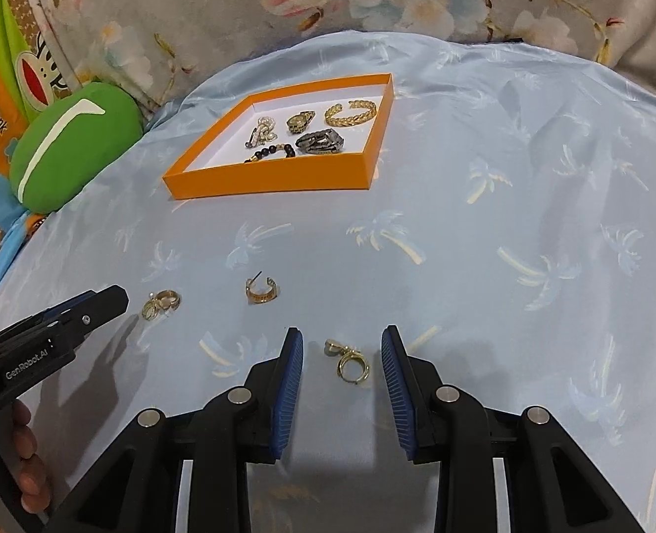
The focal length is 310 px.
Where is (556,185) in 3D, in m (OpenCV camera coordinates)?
(0.171, -0.061, 0.177)

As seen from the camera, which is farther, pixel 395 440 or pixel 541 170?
pixel 541 170

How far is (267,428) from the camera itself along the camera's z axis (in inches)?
2.73

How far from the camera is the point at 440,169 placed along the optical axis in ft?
0.726

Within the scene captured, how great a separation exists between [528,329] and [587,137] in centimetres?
23.1

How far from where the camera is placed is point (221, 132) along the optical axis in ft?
1.129

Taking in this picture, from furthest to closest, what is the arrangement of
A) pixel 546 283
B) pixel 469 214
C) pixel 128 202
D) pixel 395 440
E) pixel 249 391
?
pixel 128 202
pixel 469 214
pixel 546 283
pixel 395 440
pixel 249 391

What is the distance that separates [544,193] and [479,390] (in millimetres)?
155

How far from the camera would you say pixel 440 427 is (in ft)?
0.222

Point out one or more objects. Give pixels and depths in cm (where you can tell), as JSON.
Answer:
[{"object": "small gold pearl-drop earring", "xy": [350, 361], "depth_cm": 13.8}, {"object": "orange cardboard tray", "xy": [270, 179], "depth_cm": 23.7}, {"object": "hoop earring", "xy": [260, 291]}, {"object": "blue cloth", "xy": [512, 206], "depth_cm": 17.8}, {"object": "green cushion", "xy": [73, 147]}]

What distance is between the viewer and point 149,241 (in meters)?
0.251

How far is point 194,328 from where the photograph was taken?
0.172 metres

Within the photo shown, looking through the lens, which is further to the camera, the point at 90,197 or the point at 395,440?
the point at 90,197

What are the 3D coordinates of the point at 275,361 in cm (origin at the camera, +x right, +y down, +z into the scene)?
(-1.8, 3.2, 9.8)

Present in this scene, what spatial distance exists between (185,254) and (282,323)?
0.114 meters

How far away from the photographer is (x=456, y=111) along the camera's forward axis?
0.915ft

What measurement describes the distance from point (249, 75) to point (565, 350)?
526 millimetres

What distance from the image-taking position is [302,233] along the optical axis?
20.7 centimetres
